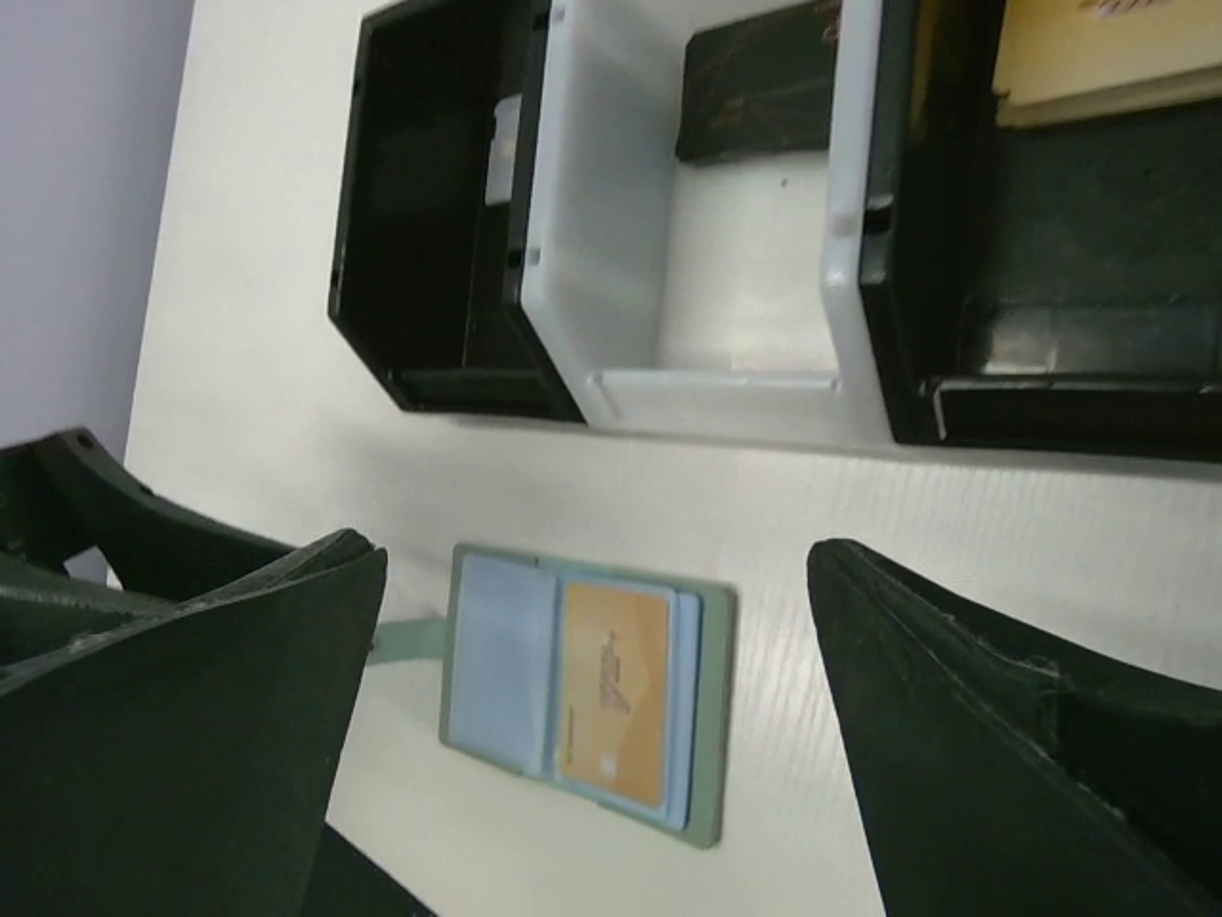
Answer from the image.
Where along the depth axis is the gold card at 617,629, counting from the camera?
around 31.5 centimetres

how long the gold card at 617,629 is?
around 8.6 centimetres

